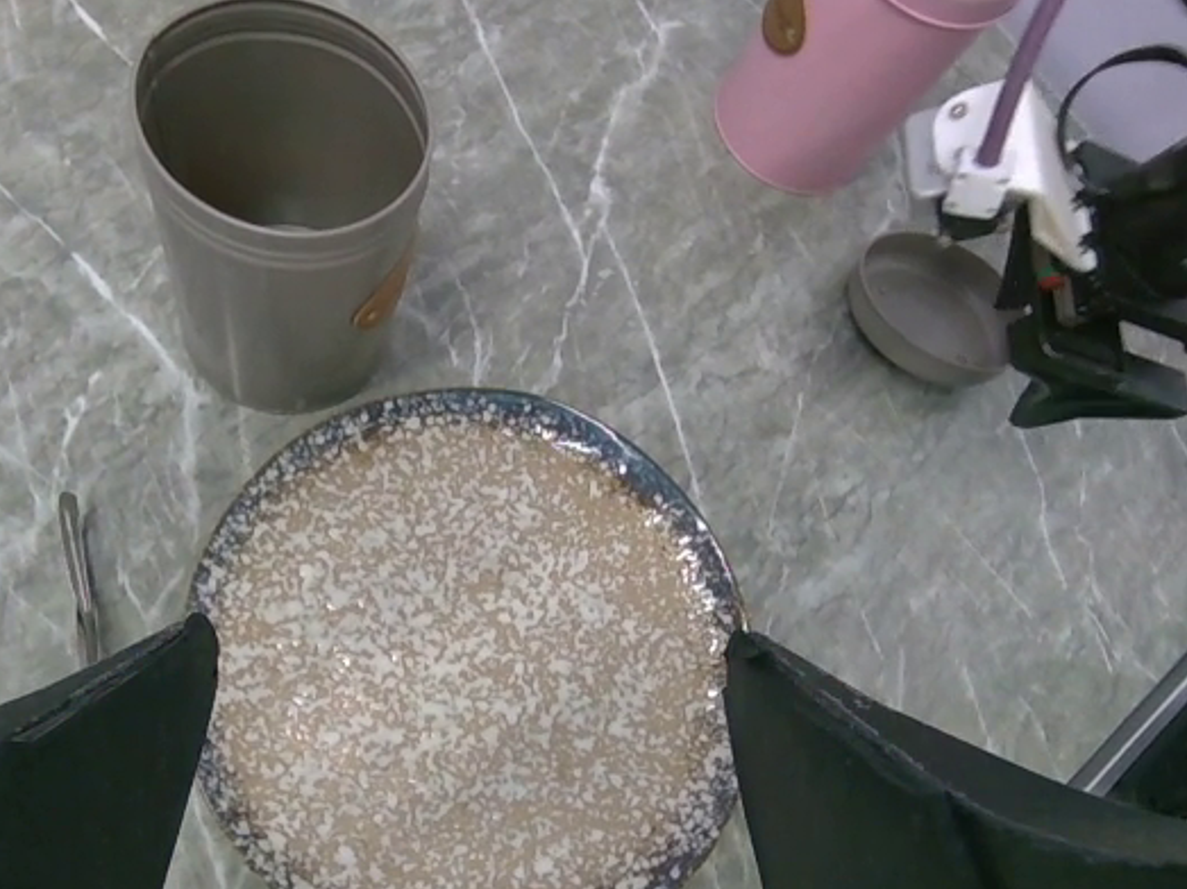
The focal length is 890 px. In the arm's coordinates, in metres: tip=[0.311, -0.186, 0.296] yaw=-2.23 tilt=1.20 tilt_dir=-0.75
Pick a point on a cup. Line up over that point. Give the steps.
Cup: pixel (282, 128)
Spot straight below the gripper: (356, 756)
Error right in the picture ≈ -0.054 m
Error up in the picture ≈ 0.261 m
Picture right, in the arm's axes = (cos(yaw), sin(yaw)) = (cos(-2.23), sin(-2.23)) = (-0.612, -0.790)
Picture up, in the arm's axes = (-sin(yaw), cos(yaw)) = (0.790, -0.612)
Move = error right × picture right + error up × picture up = -0.054 × (-0.612, -0.790) + 0.261 × (0.790, -0.612) = (0.239, -0.117) m
Target = tip + move = (0.311, -0.186) + (0.239, -0.117) = (0.550, -0.303) m
Length of the move = √(0.239² + (-0.117)²) = 0.266 m
Lined up before the move (within 0.02 m)? 0.266 ≥ 0.02, so no
